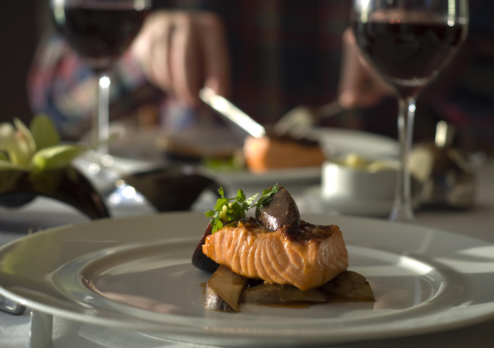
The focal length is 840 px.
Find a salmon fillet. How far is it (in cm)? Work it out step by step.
Pixel: (279, 252)
Endpoints: (202, 245), (347, 259)
Size in pixels = sqrt((347 - 202)^2 + (259 - 245)^2) = 146 px
Real size ≈ 8.9 cm
Depth = focal length * real size / size in pixels = 840 * 8.9 / 146 = 51.2 cm
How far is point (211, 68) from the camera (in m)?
1.46
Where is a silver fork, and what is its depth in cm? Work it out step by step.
Pixel: (304, 119)
Endpoints: (274, 131), (339, 105)
Size in pixels = sqrt((339 - 274)^2 + (131 - 105)^2) = 70 px
Real size ≈ 9.2 cm
Depth = focal length * real size / size in pixels = 840 * 9.2 / 70 = 110.4 cm
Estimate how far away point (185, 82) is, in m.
1.40
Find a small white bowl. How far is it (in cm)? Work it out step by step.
Pixel: (358, 182)
Endpoints: (321, 183), (396, 181)
Size in pixels = sqrt((396 - 321)^2 + (183 - 181)^2) = 75 px
Real size ≈ 6.5 cm
Depth = focal length * real size / size in pixels = 840 * 6.5 / 75 = 72.8 cm
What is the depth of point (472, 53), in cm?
136.1
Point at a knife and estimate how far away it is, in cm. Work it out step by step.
Pixel: (231, 112)
Endpoints: (200, 90), (264, 135)
Size in pixels = sqrt((264 - 200)^2 + (135 - 90)^2) = 78 px
Real size ≈ 9.9 cm
Depth = focal length * real size / size in pixels = 840 * 9.9 / 78 = 106.6 cm
